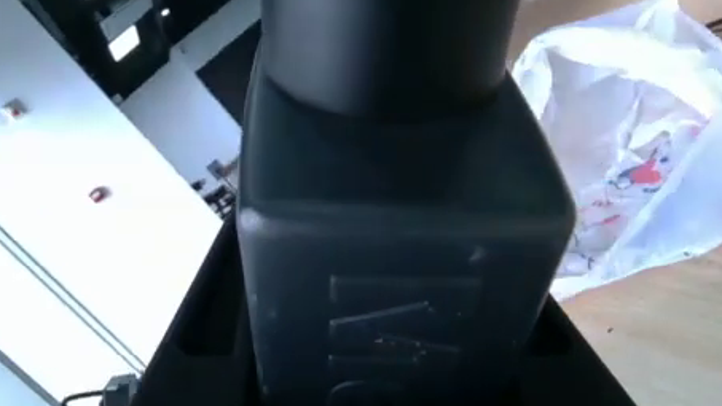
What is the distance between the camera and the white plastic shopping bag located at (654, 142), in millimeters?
It's 537 mm away.
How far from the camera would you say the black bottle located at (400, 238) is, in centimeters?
Estimated at 5.6 cm.
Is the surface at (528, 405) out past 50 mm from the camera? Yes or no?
Yes
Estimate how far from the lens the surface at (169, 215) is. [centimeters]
Depth: 323.0 cm.
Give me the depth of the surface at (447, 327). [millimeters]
It's 64 mm away.
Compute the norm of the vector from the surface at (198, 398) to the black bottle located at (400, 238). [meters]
Approximately 0.038 m.
